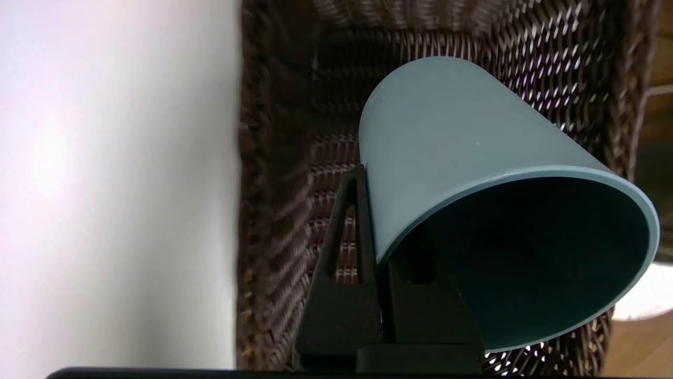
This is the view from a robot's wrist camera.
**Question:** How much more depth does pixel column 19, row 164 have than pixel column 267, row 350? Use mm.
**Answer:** 66

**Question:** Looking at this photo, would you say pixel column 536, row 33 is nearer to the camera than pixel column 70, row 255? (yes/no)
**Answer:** Yes.

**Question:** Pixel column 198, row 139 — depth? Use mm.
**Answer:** 260

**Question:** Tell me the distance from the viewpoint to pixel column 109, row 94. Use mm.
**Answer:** 250

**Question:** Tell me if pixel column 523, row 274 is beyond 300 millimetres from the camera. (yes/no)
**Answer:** No.

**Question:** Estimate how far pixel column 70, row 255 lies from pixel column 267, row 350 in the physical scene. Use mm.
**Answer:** 190

